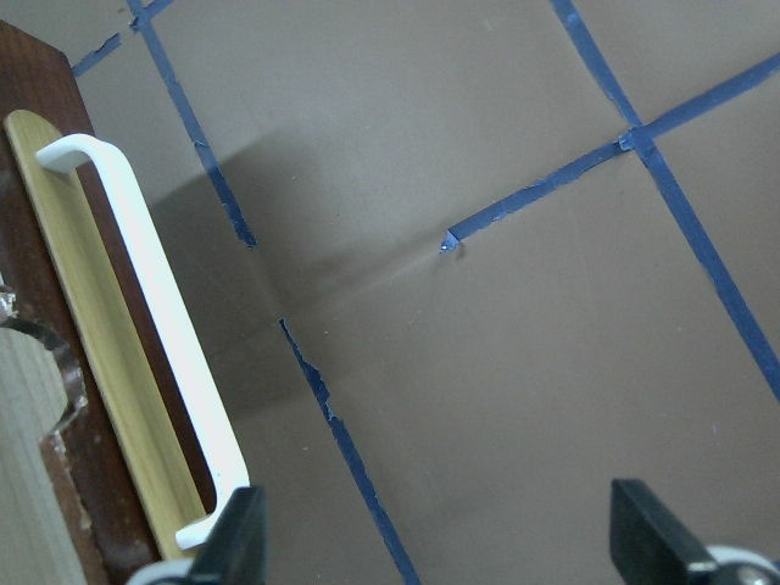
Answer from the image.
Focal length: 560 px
Estimate the distance between the camera and the white handle at x=71, y=151.
[A] 225 mm
[B] 145 mm
[A]
Could you work out how far sideways the hand has to go to line up with the white handle at x=71, y=151?
[A] left: 141 mm
[B] right: 141 mm
[A]
in gripper frame, up/down to the white handle at x=71, y=151?
[A] down: 109 mm
[B] up: 109 mm
[B]
